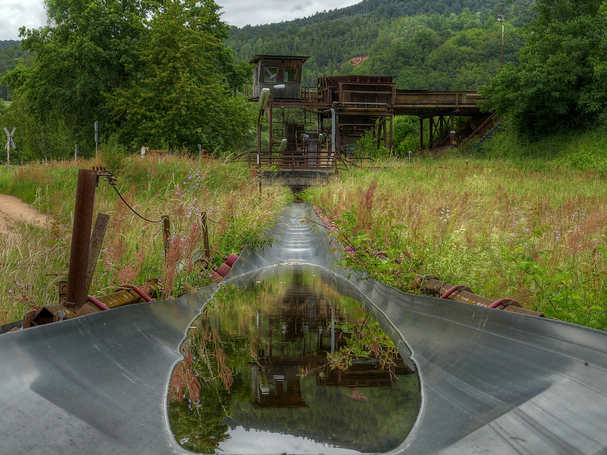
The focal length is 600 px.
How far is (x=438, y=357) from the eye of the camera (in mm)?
5378

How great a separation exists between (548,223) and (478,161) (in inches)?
696

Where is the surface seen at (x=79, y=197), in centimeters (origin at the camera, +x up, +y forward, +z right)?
(24, 485, -181)

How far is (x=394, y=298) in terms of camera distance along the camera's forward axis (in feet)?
24.1

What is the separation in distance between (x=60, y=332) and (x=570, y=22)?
3803 centimetres

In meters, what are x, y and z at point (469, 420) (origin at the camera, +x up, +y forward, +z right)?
(-1.30, 4.04, 1.12)

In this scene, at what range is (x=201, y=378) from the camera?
5.13 m

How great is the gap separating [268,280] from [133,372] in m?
5.82

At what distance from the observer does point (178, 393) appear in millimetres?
4757

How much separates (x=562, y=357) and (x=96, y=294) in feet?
15.3

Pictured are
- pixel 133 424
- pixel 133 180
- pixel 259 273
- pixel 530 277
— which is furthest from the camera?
pixel 133 180

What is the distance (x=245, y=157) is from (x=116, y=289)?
1272 inches

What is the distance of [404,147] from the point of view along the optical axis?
56.0 metres

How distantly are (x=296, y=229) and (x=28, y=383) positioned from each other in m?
15.1

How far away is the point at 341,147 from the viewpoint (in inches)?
1898

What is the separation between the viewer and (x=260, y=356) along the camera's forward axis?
19.0 ft

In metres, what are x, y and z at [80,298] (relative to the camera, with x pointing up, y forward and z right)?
(-0.57, 4.78, -1.79)

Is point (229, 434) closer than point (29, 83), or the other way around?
point (229, 434)

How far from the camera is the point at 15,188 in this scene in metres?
19.1

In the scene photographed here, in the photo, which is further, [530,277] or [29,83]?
[29,83]

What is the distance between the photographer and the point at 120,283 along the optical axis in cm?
657

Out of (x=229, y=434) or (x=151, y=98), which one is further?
(x=151, y=98)

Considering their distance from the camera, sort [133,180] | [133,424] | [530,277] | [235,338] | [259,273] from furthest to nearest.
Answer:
[133,180], [259,273], [235,338], [530,277], [133,424]
